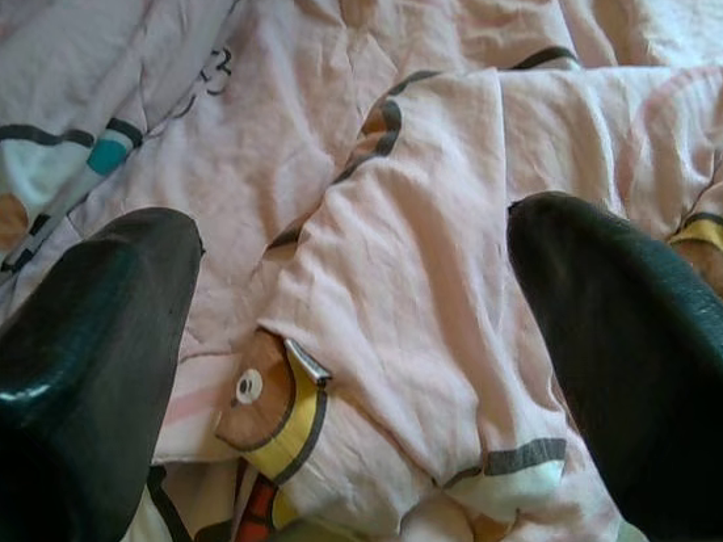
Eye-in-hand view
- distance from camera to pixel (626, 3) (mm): 397
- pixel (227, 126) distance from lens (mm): 376
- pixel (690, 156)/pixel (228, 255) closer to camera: pixel (690, 156)
